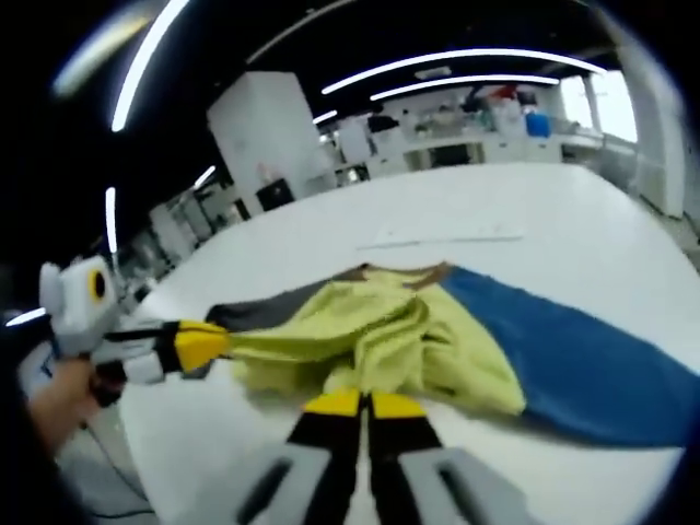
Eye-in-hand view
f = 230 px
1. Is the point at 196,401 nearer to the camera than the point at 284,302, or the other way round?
point at 196,401
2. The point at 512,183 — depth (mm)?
483
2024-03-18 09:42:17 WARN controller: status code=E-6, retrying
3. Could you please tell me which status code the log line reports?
Status code E-6
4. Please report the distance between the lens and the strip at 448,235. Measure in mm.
366
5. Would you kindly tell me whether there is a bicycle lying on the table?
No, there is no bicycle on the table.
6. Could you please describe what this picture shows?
A wide-angle view shows a multicoloured long-sleeved garment lying on a white table, with yellow-tipped grippers near it and a cluttered, office-like room behind.
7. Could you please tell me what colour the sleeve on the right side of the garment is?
The sleeve on the right is blue.
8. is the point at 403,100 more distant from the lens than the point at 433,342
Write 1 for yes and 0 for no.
1
